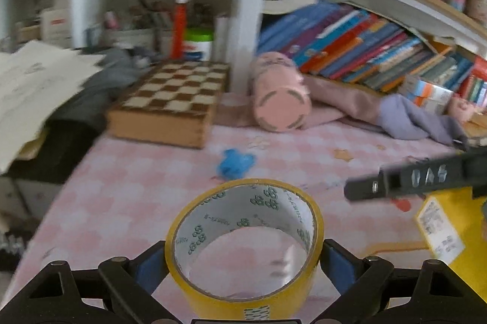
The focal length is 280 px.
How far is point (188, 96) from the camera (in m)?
0.416
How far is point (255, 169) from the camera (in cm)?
37.7
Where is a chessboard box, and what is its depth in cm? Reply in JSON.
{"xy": [171, 99], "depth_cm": 40.1}
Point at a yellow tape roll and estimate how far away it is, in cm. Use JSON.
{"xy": [246, 304], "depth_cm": 10.6}
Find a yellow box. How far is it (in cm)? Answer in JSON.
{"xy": [471, 255], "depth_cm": 22.9}
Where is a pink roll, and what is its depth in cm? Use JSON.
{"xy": [280, 99], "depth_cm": 41.4}
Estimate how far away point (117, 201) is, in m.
0.294
